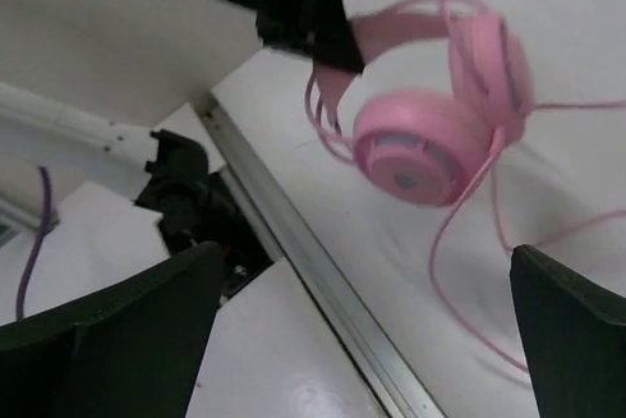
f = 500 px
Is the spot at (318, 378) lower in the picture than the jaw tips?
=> yes
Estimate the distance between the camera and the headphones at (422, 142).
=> 13.3 inches
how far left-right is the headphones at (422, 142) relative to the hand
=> right 1.2 inches
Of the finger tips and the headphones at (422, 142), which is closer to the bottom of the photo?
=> the finger tips
